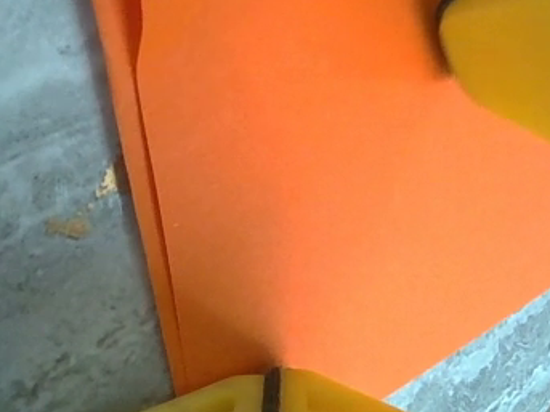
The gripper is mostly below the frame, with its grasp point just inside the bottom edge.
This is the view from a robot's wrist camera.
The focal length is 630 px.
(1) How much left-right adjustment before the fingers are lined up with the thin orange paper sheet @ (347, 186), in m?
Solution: About 0.011 metres right, I think.
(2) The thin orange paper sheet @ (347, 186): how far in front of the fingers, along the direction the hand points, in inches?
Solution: Something like 0.5 inches.
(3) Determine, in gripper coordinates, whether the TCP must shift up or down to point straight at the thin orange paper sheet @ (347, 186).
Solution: It's up.
